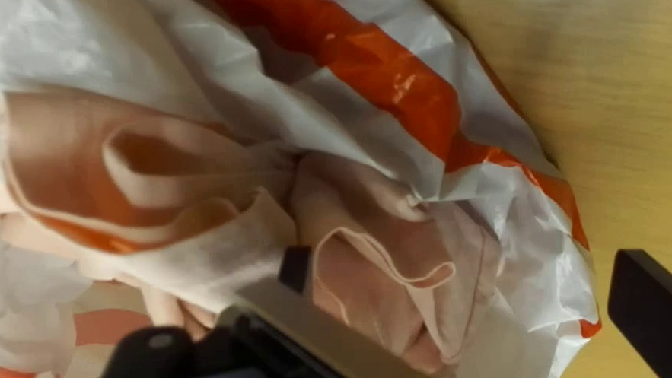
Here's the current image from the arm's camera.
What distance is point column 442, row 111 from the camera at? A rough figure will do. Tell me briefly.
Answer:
That's 19 cm.
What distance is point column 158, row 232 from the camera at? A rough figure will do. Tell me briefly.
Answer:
That's 14 cm.
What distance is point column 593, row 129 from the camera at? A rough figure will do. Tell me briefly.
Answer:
That's 21 cm.
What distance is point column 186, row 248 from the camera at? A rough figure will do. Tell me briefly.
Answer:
That's 15 cm.
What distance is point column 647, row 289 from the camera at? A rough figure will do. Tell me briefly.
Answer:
That's 14 cm.
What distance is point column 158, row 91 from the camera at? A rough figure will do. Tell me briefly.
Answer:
That's 16 cm.
